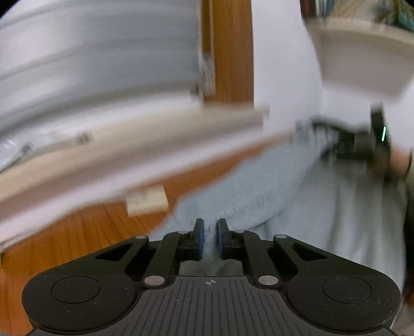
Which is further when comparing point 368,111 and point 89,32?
point 368,111

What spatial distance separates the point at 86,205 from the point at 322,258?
0.35 m

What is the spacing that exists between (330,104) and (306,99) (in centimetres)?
19.1

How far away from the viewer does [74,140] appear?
0.24 meters

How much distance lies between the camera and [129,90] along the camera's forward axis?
35.0 centimetres

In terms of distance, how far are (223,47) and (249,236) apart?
428 millimetres

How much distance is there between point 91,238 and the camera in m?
0.22

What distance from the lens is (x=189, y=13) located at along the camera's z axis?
1.129 ft

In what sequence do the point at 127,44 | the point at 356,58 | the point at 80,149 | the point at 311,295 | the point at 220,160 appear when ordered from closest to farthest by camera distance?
the point at 311,295
the point at 80,149
the point at 127,44
the point at 220,160
the point at 356,58

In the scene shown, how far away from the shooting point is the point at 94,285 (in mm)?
51

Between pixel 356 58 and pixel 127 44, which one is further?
pixel 356 58

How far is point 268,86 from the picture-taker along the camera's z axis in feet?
1.68

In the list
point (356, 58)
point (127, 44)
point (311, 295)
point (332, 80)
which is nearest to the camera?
point (311, 295)

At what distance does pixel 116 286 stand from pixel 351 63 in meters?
0.99

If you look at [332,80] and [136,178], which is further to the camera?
[332,80]

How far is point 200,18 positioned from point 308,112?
0.59m

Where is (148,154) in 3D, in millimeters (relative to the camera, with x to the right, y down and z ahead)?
(-116, -39, 353)

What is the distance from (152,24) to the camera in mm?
312

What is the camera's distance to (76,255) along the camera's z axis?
0.635 feet

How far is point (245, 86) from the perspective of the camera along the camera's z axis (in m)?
0.43

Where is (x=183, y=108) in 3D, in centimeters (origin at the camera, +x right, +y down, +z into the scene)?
(-6.1, -15.7, 43.2)

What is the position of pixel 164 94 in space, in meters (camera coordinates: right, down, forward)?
(-0.107, -0.192, 0.426)

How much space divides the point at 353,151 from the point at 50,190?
0.56 metres
